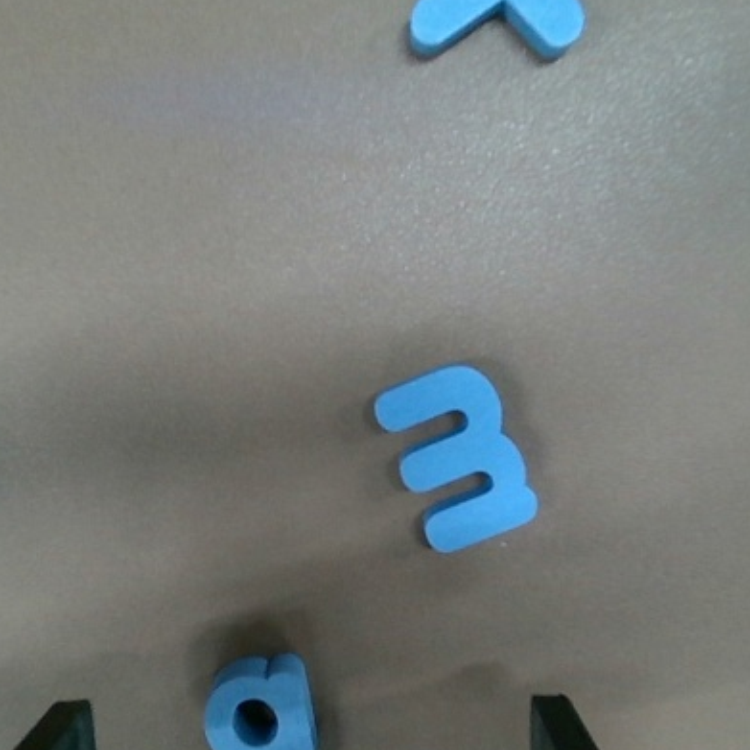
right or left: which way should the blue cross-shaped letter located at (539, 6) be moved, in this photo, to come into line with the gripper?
Left.

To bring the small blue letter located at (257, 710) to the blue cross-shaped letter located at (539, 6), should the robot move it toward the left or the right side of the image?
Right.

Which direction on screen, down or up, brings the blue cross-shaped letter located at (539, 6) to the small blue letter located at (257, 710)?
Down.

